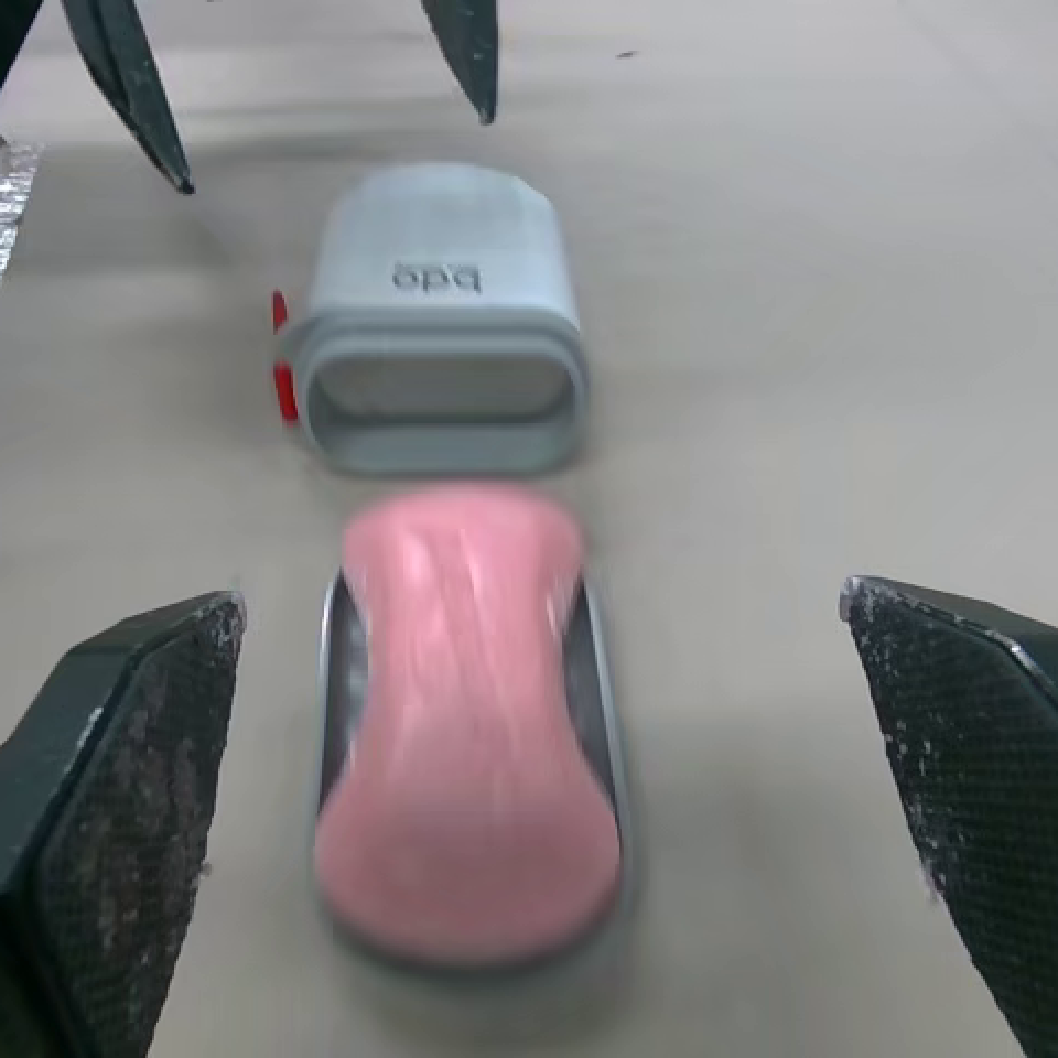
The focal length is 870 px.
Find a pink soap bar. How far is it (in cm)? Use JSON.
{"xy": [466, 825], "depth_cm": 12.5}
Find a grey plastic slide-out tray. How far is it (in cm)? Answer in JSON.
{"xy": [344, 638], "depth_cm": 17.6}
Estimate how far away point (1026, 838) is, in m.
0.070
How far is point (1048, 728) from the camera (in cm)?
6.6
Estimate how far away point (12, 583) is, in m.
0.188
